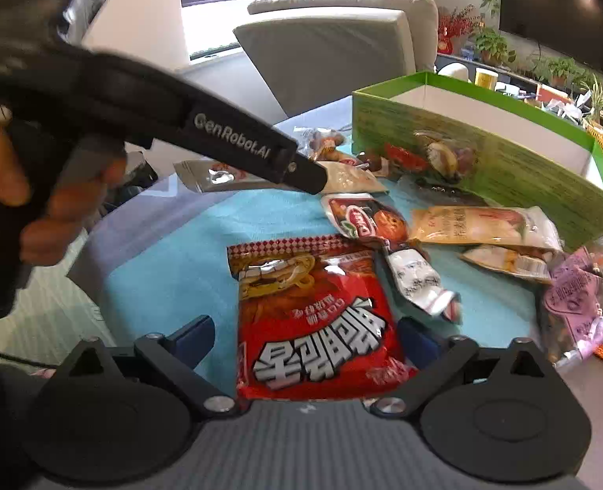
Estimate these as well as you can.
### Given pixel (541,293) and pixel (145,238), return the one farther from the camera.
Pixel (145,238).

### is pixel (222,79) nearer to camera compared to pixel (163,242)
No.

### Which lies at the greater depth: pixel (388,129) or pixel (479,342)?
Pixel (388,129).

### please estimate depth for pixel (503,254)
6.1 inches.

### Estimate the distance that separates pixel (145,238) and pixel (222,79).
46.0 inches.

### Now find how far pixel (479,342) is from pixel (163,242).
8.8 inches.

